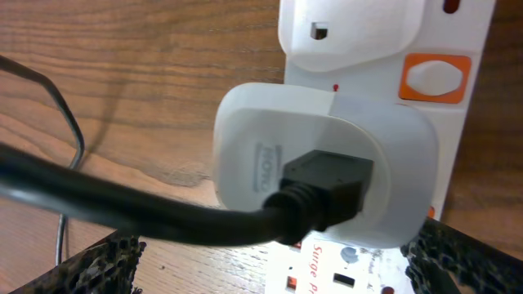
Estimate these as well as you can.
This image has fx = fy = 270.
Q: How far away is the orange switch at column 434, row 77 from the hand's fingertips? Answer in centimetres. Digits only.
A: 8.2
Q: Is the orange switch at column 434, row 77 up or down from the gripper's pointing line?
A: up
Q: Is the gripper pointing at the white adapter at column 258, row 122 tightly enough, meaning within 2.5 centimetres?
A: No
